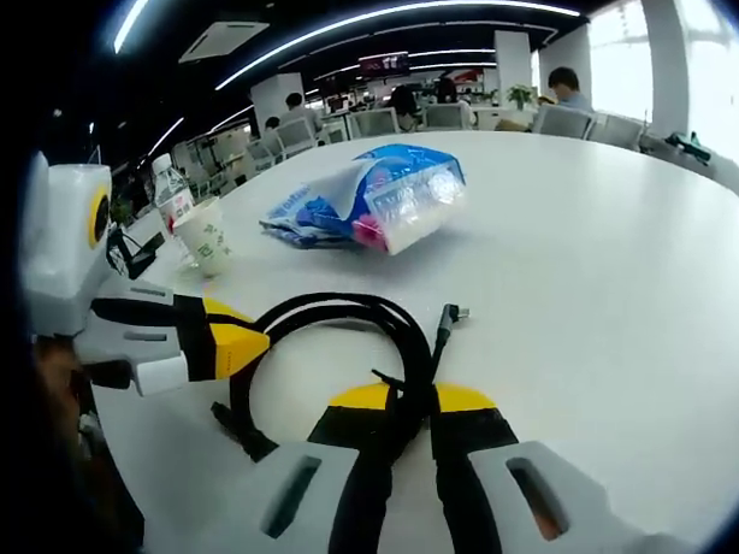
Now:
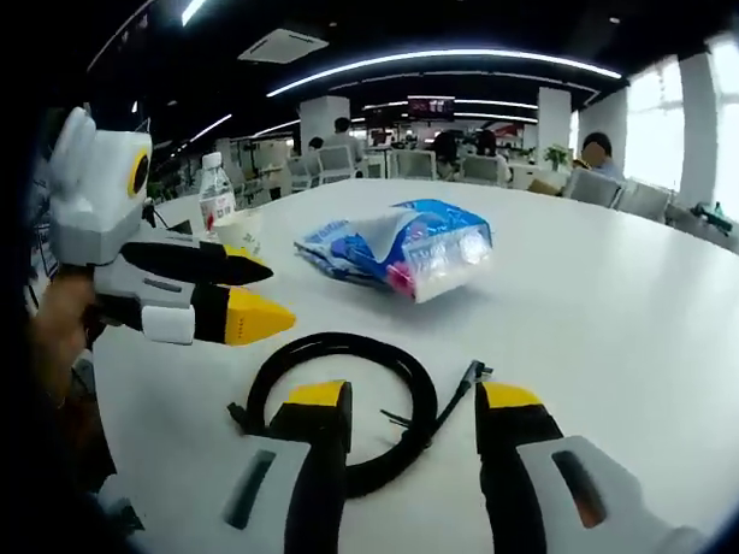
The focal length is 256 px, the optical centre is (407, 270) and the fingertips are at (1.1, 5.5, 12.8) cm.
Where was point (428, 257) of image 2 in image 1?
[395, 202]
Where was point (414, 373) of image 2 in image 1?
[399, 330]
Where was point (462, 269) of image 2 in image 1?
[435, 210]
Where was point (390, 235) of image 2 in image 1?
[352, 188]
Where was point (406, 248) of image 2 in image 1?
[368, 197]
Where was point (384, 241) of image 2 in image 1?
[346, 196]
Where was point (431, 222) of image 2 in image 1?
[393, 166]
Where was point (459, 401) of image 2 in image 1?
[442, 351]
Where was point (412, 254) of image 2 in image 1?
[376, 203]
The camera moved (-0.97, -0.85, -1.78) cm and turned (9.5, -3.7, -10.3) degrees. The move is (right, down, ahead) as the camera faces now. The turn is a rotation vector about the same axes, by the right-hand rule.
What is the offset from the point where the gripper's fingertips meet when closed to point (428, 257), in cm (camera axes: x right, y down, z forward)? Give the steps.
In image 1: (395, 202)
Lens distortion: too large to triangulate
Depth by eye ≈ 21.5 cm
Right of the camera = (x − centre x) × depth / focal length = (428 − 407) × 21.5 / 256 = 1.8 cm
Down from the camera = (y − centre y) × depth / focal length = (257 − 270) × 21.5 / 256 = -1.1 cm
Offset = (right, down, depth) − fingertips = (1.8, -1.1, 21.5) − (1.1, 5.5, 12.8) = (0.7, -6.6, 8.7) cm
Between the fingers? no
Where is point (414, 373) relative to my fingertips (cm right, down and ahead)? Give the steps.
In image 1: (399, 330)
Lens distortion: too large to triangulate
Depth by eye ≈ 16.9 cm
Right of the camera ≈ 0.5 cm
Down from the camera ≈ 7.3 cm
Offset = (right, down, depth) − fingertips = (0.5, 7.3, 16.9) − (1.1, 5.5, 12.8) = (-0.6, 1.8, 4.1) cm
Between the fingers? no
